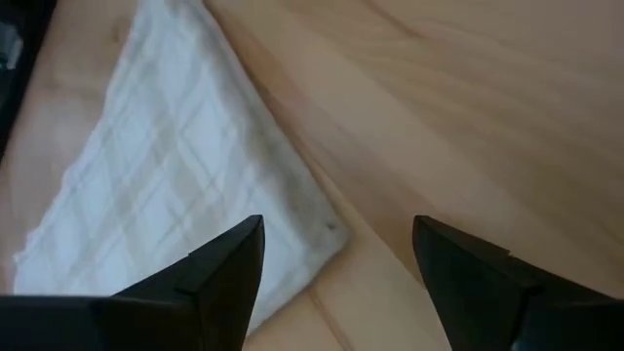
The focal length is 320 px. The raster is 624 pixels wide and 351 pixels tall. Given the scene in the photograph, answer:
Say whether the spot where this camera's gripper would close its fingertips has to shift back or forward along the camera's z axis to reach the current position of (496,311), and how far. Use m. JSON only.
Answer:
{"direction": "back", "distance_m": 0.039}

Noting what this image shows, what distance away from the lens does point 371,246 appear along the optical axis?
0.136 meters

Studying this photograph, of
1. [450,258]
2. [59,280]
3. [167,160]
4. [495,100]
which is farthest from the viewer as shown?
[59,280]

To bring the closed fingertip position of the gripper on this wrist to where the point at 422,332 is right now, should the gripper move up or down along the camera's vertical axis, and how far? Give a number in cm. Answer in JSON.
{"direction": "down", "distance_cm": 4.0}

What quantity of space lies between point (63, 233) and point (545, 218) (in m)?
0.405

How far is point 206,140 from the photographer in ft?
0.669

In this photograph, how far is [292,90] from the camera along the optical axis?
0.563ft

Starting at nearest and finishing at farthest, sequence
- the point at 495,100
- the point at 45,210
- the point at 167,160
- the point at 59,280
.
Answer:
1. the point at 495,100
2. the point at 167,160
3. the point at 59,280
4. the point at 45,210

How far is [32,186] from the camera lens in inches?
16.31

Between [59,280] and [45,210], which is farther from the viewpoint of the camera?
[45,210]

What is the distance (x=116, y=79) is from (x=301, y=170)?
9.12 inches

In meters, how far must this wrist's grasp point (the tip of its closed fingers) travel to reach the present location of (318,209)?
0.044

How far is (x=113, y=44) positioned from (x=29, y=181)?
0.257 meters

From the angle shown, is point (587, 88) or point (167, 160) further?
point (167, 160)

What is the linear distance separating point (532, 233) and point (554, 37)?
0.221 ft

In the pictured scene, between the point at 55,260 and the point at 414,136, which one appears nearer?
the point at 414,136

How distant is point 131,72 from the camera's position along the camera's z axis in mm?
278

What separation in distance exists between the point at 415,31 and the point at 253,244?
0.112 meters

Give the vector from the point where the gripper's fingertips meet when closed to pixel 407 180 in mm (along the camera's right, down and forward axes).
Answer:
(28, -18, 21)

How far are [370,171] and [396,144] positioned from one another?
1.6 cm

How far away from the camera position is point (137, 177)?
0.251 meters

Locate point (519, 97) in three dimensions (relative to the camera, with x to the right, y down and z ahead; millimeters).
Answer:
(72, -29, 111)

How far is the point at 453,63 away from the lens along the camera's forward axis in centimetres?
12.5

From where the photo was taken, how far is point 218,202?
0.192m

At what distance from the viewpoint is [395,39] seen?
0.140 m

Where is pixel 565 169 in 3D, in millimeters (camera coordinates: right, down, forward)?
(81, -3, 102)

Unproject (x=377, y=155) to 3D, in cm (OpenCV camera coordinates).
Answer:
(2.8, -1.0, 13.9)
